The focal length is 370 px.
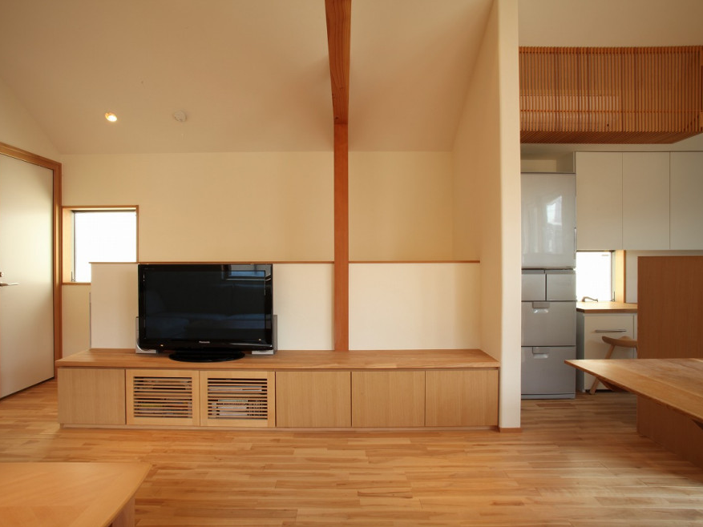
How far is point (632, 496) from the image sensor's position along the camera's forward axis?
6.96 feet

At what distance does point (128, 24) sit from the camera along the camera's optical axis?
294 centimetres

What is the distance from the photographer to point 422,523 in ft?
6.11

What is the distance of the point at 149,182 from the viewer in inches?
162

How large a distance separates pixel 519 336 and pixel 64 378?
3.52 m

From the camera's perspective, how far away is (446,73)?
10.9 ft

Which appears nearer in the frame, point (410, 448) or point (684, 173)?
point (410, 448)

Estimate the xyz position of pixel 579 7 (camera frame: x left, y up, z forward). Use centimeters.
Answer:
(-182, 205, 305)

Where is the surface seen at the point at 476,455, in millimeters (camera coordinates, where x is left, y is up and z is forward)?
(-837, -1290, 2532)

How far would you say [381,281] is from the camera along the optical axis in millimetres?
3259

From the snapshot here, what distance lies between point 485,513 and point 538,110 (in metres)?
3.14

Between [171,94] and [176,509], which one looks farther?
[171,94]

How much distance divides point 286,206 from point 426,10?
2.25m

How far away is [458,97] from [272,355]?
2901 mm

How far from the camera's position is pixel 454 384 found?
113 inches

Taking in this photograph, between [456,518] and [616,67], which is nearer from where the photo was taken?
[456,518]

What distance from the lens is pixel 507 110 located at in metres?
2.82

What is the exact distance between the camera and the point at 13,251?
11.6ft

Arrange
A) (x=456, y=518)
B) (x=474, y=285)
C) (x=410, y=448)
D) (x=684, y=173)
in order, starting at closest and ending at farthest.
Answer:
(x=456, y=518)
(x=410, y=448)
(x=474, y=285)
(x=684, y=173)

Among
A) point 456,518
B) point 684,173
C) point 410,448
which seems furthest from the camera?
point 684,173

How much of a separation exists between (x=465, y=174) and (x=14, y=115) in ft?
14.4

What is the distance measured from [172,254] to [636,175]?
16.6 feet

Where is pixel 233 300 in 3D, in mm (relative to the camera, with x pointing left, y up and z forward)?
(958, -302, 2996)
